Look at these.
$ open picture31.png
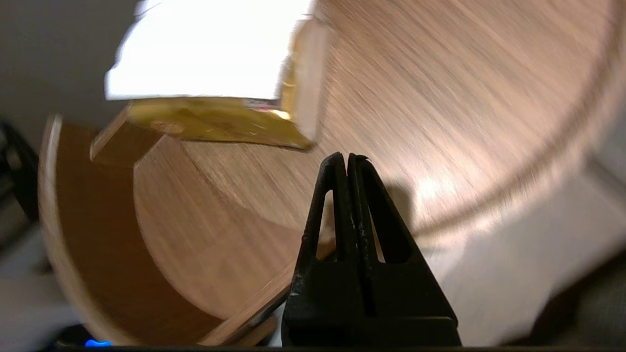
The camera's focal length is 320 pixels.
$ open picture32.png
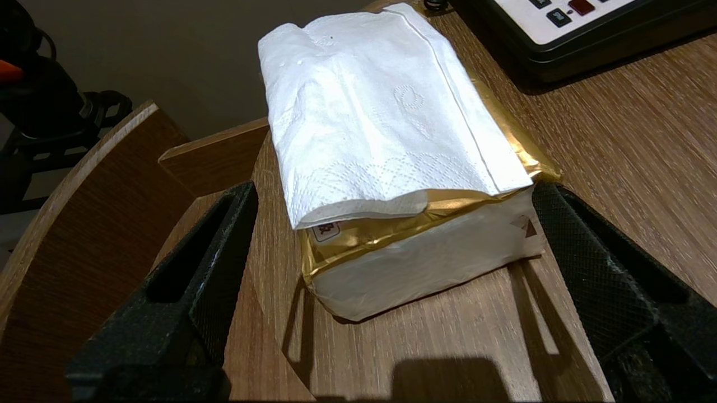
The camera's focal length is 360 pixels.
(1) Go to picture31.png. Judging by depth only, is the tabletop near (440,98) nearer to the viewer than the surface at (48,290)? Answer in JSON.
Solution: {"value": true}
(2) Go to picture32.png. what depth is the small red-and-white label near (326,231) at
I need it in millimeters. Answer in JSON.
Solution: {"value_mm": 129}
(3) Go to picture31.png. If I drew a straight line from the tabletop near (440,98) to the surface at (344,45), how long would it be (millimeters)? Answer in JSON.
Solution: {"value_mm": 91}
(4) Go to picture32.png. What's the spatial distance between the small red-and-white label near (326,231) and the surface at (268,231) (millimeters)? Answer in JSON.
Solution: {"value_mm": 96}
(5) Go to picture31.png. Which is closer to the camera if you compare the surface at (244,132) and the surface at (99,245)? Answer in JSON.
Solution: {"value": "surface at (244,132)"}
